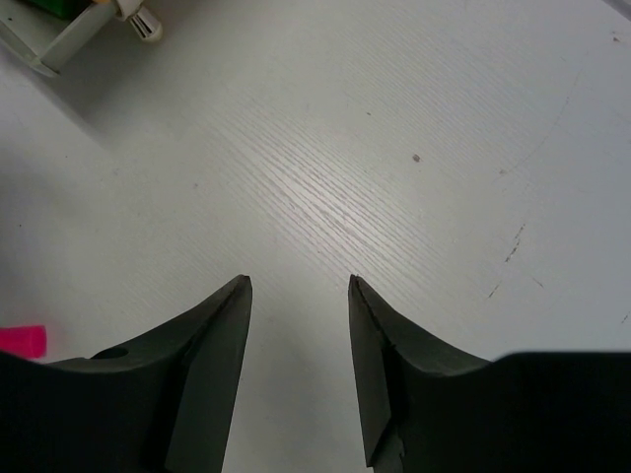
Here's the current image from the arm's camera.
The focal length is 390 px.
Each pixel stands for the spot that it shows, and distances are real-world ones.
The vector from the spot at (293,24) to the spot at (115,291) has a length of 10.8 inches.
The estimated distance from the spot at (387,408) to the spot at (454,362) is 0.6 inches.
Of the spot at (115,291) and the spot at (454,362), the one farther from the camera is the spot at (115,291).
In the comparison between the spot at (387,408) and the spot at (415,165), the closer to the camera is the spot at (387,408).
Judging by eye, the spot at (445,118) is 12.9 inches from the camera.
